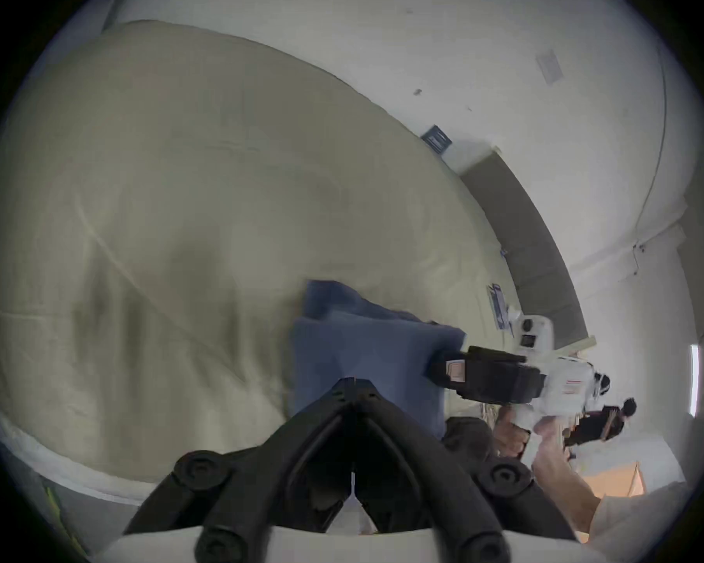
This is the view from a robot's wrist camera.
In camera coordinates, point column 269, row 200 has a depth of 21.8 cm.
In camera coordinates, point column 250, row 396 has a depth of 14.1 cm.
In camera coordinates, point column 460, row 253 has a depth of 55.5 cm.
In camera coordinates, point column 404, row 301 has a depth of 30.2 cm.
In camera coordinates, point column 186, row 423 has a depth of 10.3 cm.
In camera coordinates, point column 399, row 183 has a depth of 46.4 cm.
